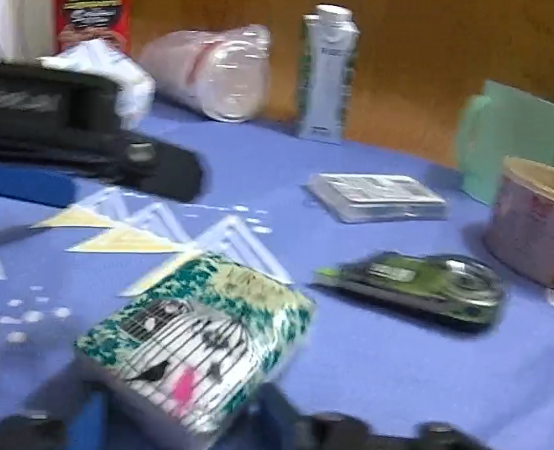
Query: Depth estimate for pixel (x=431, y=118), please. No need to be exact. Answer in a sentence.
Result: The camera sees pixel (x=431, y=118) at a depth of 20 inches.
Query: Depth estimate for pixel (x=448, y=170), please. No need to be exact. Answer in a sentence.
Result: The camera sees pixel (x=448, y=170) at a depth of 17 inches.
Query: Depth estimate for pixel (x=201, y=114), please. No need to be exact. Answer in a sentence.
Result: The camera sees pixel (x=201, y=114) at a depth of 19 inches.
Query: Depth estimate for pixel (x=478, y=50), please. No need to be exact. Answer in a sentence.
Result: The camera sees pixel (x=478, y=50) at a depth of 18 inches.
Query: Depth estimate for pixel (x=79, y=438), please. No need to be exact. Answer in a sentence.
Result: The camera sees pixel (x=79, y=438) at a depth of 4 inches.
